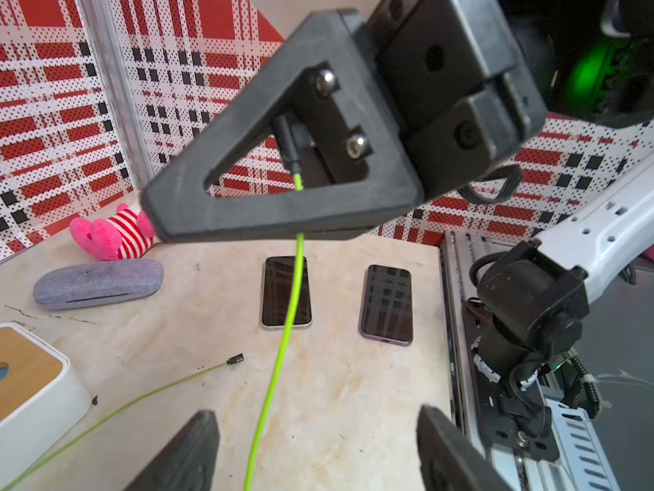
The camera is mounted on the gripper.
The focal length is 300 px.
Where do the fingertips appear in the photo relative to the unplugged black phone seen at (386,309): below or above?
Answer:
The fingertips appear below the unplugged black phone seen at (386,309) in the photo.
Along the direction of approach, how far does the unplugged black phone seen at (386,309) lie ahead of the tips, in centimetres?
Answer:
Roughly 29.6 cm ahead of the tips.
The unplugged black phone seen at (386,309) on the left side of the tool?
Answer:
no
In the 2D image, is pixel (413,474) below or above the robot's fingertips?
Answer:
Pixel (413,474) appears below the robot's fingertips in the 2D image.
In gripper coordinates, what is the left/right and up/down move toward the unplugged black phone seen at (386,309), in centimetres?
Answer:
It's 10.5 cm right and 17.9 cm down in the gripper's frame.
